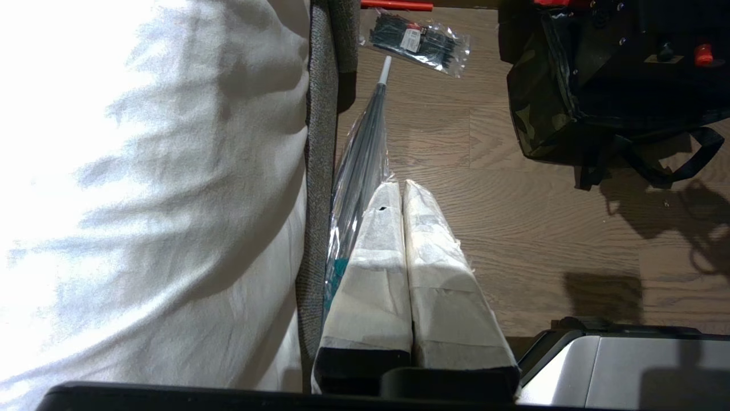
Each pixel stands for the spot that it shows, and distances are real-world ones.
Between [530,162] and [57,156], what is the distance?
29.17 inches

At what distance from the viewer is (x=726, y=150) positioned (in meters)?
0.717

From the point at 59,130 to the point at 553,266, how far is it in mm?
734

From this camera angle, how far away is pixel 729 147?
2.357 ft

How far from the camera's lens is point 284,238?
0.977 feet

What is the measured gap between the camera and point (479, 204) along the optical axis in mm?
715

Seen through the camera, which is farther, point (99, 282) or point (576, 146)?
point (576, 146)

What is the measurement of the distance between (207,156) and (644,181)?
2.675ft

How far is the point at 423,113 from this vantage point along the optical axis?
0.754 meters

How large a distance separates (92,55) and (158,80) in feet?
0.078

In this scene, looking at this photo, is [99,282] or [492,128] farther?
[492,128]

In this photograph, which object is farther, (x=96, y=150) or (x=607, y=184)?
(x=607, y=184)

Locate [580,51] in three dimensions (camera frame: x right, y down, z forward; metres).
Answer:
(0.342, -0.252, 0.582)

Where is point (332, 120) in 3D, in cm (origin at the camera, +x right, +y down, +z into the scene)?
(-4.7, -13.7, 55.7)

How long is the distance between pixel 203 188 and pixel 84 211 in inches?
2.01

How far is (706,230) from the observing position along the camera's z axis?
690 millimetres

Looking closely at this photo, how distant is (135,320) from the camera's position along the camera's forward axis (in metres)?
0.148

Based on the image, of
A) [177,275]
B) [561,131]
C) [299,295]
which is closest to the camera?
[177,275]

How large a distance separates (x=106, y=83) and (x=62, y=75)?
0.55 inches

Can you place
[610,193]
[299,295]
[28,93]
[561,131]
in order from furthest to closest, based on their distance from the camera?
[610,193], [561,131], [299,295], [28,93]

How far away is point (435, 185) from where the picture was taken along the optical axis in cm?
72.3

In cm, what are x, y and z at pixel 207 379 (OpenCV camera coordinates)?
(-7.8, 8.4, 18.6)

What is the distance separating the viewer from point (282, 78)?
0.289m
